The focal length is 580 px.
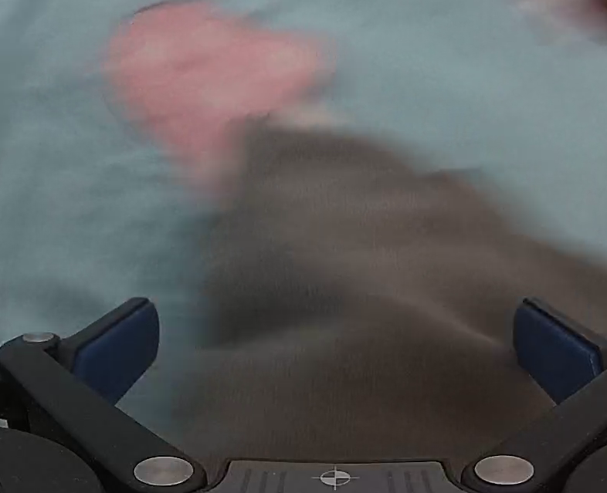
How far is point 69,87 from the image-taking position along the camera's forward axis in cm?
20.3

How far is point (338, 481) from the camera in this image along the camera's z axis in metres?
0.07

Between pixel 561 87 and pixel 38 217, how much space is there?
36.1cm

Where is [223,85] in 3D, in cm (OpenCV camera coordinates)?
(-3.4, -6.8, 23.8)

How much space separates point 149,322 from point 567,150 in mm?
310

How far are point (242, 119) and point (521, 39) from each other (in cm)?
26.0

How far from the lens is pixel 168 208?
20.5 centimetres

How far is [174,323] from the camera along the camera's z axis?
0.19 metres

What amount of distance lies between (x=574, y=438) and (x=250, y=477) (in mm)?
43

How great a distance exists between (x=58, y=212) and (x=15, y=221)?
0.051 ft

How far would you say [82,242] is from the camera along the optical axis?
187 mm

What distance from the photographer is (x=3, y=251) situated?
0.568 feet

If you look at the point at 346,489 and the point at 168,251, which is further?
the point at 168,251

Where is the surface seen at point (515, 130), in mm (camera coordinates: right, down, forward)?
(129, -69, 330)

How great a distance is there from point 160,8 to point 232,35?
0.04 metres

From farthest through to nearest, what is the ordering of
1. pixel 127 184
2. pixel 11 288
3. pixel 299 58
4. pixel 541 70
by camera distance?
1. pixel 541 70
2. pixel 299 58
3. pixel 127 184
4. pixel 11 288

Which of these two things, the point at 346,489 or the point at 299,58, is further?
the point at 299,58

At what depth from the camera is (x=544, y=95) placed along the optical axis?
36.6 cm

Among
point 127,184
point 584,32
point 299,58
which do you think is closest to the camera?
point 127,184

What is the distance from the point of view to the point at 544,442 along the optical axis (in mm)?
70

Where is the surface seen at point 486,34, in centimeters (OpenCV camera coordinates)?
(12.6, -14.4, 36.5)

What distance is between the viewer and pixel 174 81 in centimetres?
22.7

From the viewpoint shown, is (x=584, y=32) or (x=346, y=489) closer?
(x=346, y=489)
